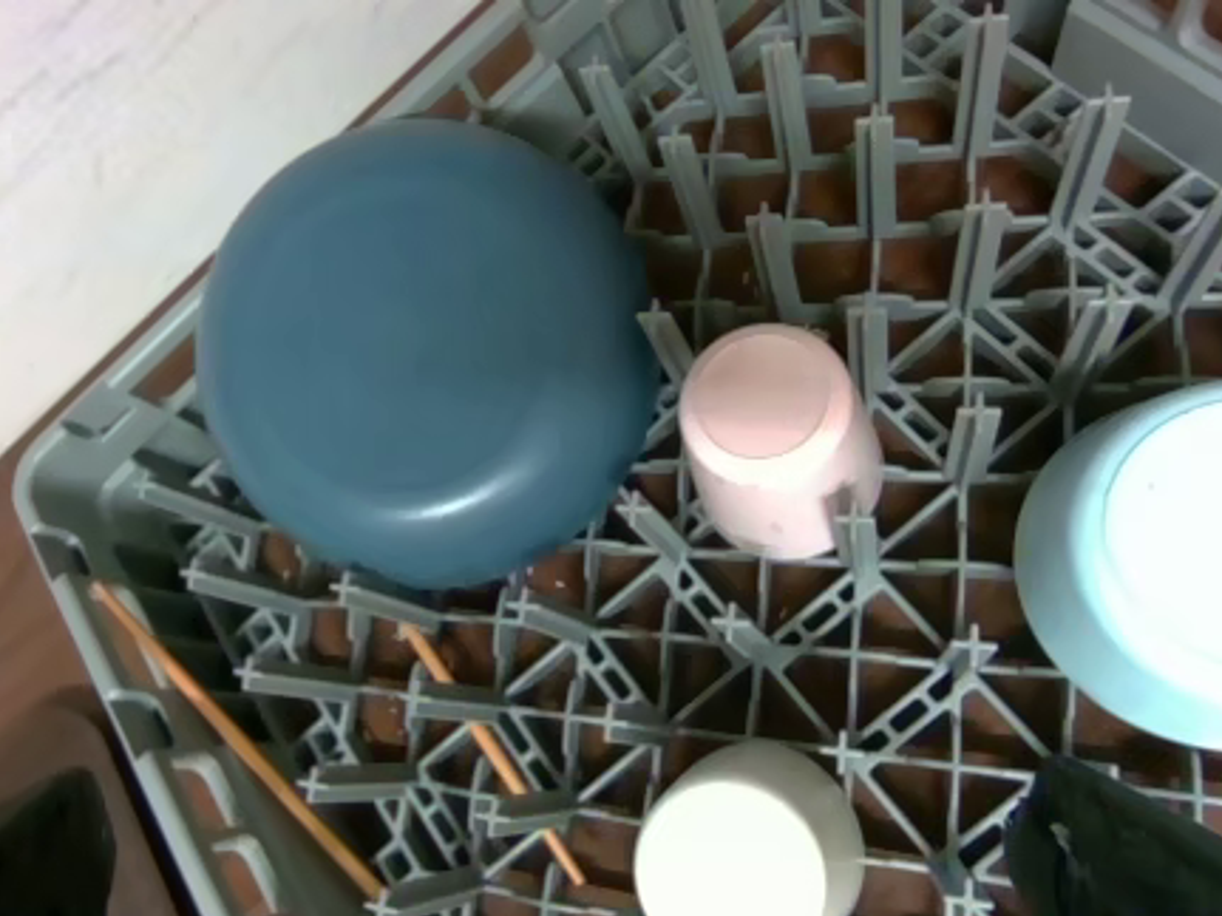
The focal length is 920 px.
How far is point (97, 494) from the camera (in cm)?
45.2
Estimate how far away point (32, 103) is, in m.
0.44
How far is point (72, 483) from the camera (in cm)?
44.0
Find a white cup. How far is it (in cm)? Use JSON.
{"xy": [747, 866], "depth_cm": 27.2}
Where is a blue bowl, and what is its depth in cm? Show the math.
Pixel: (426, 364)
Edge pixels: (212, 279), (648, 424)
Span in pixels = √((648 - 212)² + (424 - 279)²) = 459 px
True span ≈ 18.4 cm
Distance from the camera = focal length · true span / span in pixels = 920 · 18.4 / 459 = 36.9 cm
